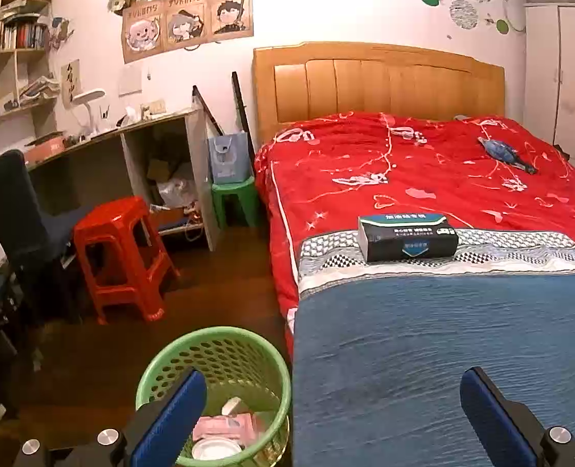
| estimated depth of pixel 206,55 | 6 ft |
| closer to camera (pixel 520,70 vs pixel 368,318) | pixel 368,318 |
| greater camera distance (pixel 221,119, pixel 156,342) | pixel 221,119 |
